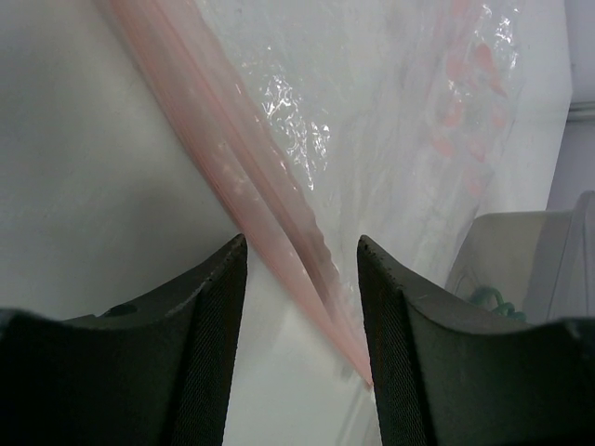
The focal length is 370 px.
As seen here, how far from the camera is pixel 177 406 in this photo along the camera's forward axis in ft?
0.248

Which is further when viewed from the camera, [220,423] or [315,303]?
[315,303]

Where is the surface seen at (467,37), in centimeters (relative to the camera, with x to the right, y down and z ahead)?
(14.7, -15.2, 31.0)

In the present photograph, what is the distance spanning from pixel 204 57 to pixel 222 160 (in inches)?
1.57

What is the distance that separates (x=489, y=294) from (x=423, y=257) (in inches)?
2.14

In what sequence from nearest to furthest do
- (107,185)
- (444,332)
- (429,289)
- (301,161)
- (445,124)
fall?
(444,332), (429,289), (107,185), (301,161), (445,124)

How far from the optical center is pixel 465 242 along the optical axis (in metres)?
0.304

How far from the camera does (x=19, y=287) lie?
0.346 feet

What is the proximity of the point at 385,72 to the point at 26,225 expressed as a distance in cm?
20.8

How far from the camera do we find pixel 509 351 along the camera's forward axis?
4.6 centimetres

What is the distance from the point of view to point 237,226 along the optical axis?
16.0cm

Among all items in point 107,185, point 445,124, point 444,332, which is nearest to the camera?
point 444,332

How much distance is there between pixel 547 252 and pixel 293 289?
189 millimetres

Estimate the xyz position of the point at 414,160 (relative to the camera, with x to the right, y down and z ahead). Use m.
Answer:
(0.085, -0.040, 0.262)

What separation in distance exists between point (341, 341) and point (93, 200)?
0.156 m

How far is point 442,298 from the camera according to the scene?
0.087m

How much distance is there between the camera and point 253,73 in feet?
0.519

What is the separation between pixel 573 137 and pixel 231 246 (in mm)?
846

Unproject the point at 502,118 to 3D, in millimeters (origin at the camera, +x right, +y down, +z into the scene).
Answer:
(226, -105, 394)

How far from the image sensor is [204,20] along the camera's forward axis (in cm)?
14.0

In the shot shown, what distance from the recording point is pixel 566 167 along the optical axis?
70.4 centimetres

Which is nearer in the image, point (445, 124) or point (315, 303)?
point (315, 303)

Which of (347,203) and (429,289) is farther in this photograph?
(347,203)
